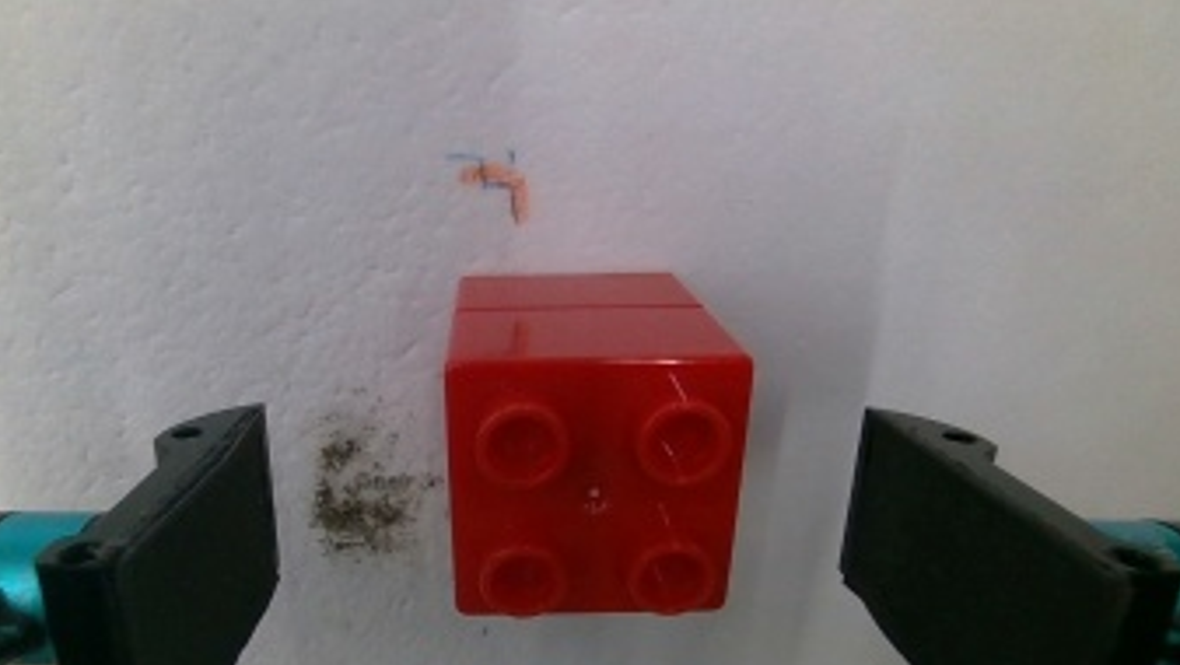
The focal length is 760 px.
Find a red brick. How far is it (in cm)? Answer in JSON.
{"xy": [593, 467], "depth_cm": 7.7}
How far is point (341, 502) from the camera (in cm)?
12.5
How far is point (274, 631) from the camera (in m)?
0.135
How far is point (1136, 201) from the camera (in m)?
0.107
